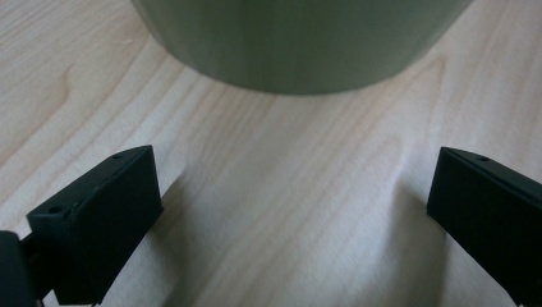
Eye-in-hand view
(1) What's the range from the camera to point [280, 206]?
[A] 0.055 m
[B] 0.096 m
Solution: [B]
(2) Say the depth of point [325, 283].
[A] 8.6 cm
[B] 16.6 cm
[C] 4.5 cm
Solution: [A]
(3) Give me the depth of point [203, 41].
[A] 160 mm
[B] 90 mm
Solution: [B]
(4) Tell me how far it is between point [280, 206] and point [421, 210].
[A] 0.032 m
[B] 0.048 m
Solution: [B]
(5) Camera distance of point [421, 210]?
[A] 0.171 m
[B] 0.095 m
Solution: [B]
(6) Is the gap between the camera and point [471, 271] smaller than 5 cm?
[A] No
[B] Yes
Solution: [A]
